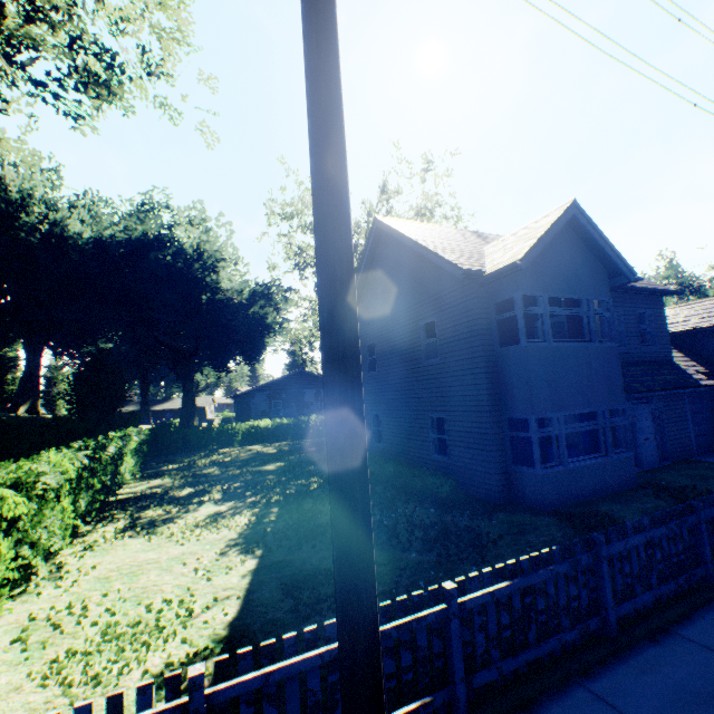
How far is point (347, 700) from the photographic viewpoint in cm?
144

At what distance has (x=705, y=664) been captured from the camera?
408 cm

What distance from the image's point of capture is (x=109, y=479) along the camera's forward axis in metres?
13.4

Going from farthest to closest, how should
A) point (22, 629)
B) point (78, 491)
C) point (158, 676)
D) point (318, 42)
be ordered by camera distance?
point (78, 491) → point (22, 629) → point (158, 676) → point (318, 42)

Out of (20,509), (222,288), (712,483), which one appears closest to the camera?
(20,509)

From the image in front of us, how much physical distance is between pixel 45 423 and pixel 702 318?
39353 millimetres

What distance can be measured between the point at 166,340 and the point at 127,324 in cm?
469

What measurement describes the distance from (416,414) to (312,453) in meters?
10.2

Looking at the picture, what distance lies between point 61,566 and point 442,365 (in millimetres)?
11589

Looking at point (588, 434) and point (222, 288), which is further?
point (222, 288)

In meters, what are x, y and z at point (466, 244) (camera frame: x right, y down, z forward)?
(4.45, -4.54, 14.46)

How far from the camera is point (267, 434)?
31.0 m

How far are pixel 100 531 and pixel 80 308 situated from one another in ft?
109

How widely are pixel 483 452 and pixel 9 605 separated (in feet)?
36.9

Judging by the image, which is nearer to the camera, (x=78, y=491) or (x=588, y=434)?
(x=78, y=491)

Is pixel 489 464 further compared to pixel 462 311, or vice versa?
pixel 462 311

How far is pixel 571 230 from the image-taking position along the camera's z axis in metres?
11.5

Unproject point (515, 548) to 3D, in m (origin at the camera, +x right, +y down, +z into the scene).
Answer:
(3.35, 4.04, 7.53)

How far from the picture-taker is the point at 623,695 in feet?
12.3

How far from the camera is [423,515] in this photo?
9.88m

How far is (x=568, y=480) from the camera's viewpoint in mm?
10031

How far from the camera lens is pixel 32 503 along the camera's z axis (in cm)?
718

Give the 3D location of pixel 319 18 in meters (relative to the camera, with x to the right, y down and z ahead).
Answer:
(-0.18, -1.64, 1.73)
